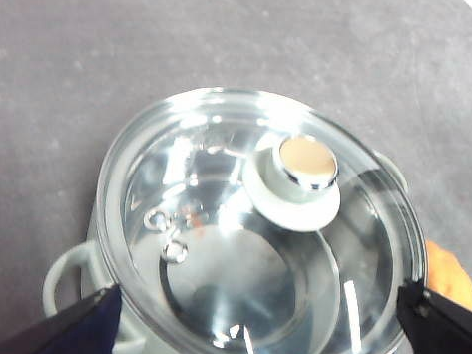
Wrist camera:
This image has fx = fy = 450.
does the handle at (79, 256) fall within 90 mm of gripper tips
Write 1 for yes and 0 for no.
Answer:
0
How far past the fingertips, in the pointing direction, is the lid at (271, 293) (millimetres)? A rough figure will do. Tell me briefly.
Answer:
Looks like 228 mm.
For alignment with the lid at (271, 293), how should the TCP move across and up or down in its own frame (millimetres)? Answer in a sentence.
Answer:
The alignment correction needed for the lid at (271, 293) in the tool frame is 10 mm to the right and 139 mm down.
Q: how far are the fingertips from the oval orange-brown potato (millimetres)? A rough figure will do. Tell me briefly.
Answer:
364 mm in a straight line.
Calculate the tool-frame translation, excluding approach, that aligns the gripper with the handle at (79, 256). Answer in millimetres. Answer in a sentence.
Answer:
The gripper should go 111 mm to the left and 55 mm down.
